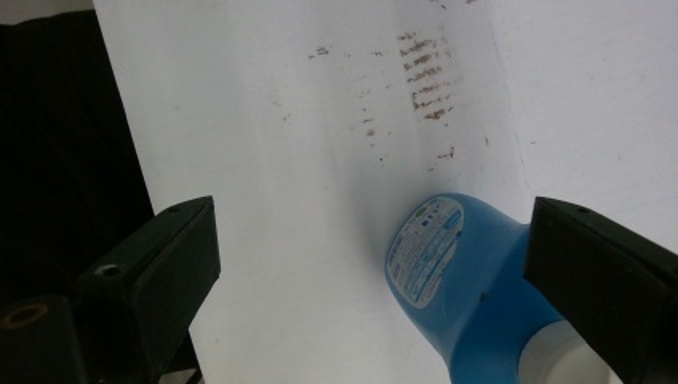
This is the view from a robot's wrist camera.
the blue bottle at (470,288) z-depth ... 14.8 cm
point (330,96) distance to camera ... 27.7 cm
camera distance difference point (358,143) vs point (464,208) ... 6.8 cm
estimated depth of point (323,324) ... 29.0 cm
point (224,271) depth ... 28.5 cm
